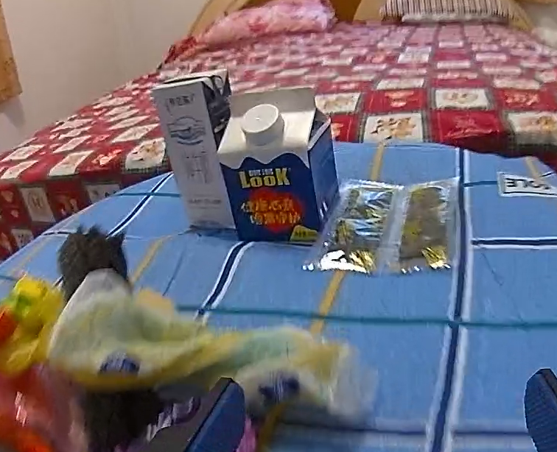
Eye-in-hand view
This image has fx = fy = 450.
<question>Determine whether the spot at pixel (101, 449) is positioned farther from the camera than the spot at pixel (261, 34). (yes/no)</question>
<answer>No.</answer>
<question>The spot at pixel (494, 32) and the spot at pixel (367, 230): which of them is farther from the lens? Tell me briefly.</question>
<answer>The spot at pixel (494, 32), by depth.</answer>
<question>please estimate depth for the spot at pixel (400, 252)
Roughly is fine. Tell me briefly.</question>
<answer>295 mm, roughly.</answer>
